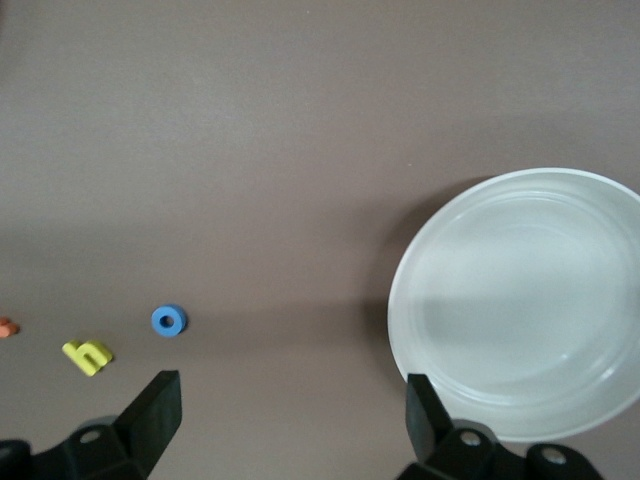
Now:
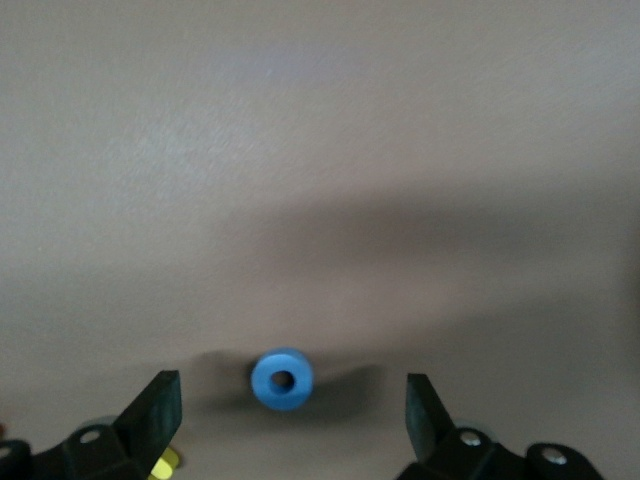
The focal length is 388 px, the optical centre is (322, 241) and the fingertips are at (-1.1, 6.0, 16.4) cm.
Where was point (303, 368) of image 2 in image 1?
[177, 316]
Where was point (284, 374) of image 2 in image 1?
[169, 318]
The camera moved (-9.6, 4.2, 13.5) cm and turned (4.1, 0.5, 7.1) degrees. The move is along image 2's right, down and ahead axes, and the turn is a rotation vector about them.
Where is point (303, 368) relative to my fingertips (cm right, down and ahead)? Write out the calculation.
In image 1: (177, 316)
Lens distortion: small
Without the rotation = (177, 316) rotated by (-4.1, -0.5, -7.1) degrees = (183, 364)
Shift in x = 183 - 303 = -120 px
Pixels from centre = 183 - 322 = -139 px
Depth = (focal length * move right - pixels from centre * move ahead) / shift = (388 * (-9.6) - (-139) * 13.5) / (-120) = (-3724.8 - (-1876.5)) / (-120) = -1848.3 / (-120) = 15.4 cm
Right of the camera = (x - centre x) * depth / focal length = (303 - 322) * 15.4 / 388 = -0.8 cm
Down from the camera = (y - centre y) * depth / focal length = (368 - 241) * 15.4 / 388 = 5.0 cm
From the fingertips = (right, down, depth) - fingertips = (-0.8, 5.0, 15.4) - (-1.1, 6.0, 16.4) = (0.3, -1.0, -1.0) cm
Would closing now pinch that exact spot? maybe
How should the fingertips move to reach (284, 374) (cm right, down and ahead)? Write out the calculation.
In image 1: (169, 318)
Lens distortion: small
Without the rotation = (169, 318) rotated by (-4.1, -0.5, -7.1) degrees = (175, 367)
Shift in x = 175 - 284 = -109 px
Pixels from centre = 175 - 322 = -147 px
Depth = (focal length * move right - pixels from centre * move ahead) / shift = (388 * (-9.6) - (-147) * 13.5) / (-109) = (-3724.8 - (-1984.5)) / (-109) = -1740.3 / (-109) = 16.0 cm
Right of the camera = (x - centre x) * depth / focal length = (284 - 322) * 16.0 / 388 = -1.6 cm
Down from the camera = (y - centre y) * depth / focal length = (374 - 241) * 16.0 / 388 = 5.5 cm
From the fingertips = (right, down, depth) - fingertips = (-1.6, 5.5, 16.0) - (-1.1, 6.0, 16.4) = (-0.5, -0.5, -0.4) cm
Would closing now pinch that exact spot? yes
